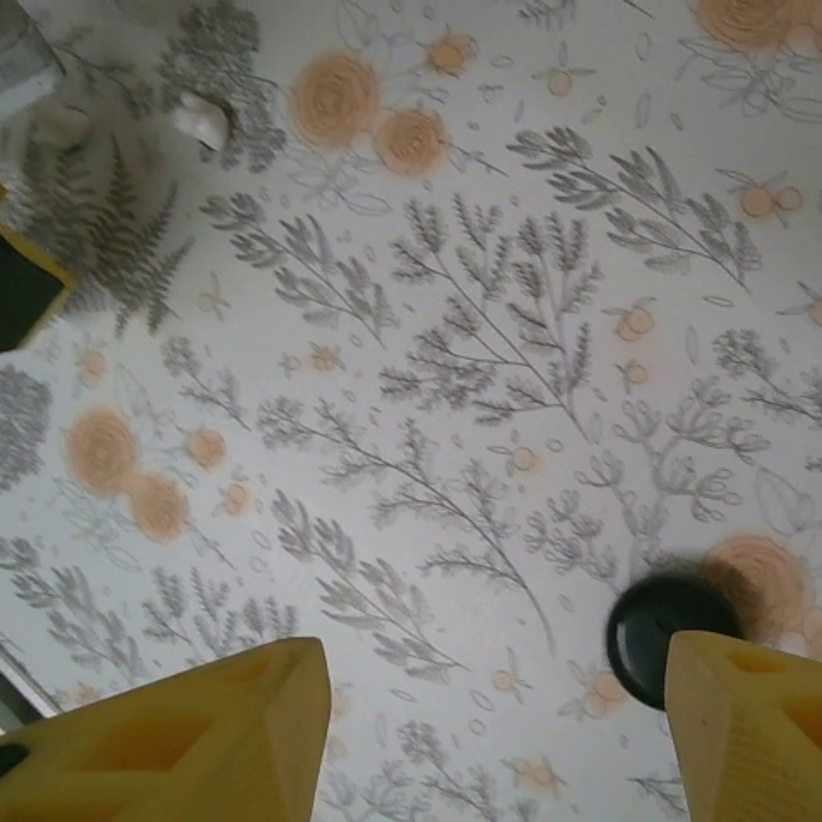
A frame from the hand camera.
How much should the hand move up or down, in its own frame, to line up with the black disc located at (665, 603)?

9.0 centimetres down.

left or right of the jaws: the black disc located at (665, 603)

Right.

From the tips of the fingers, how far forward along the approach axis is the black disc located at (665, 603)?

Roughly 11.5 centimetres.

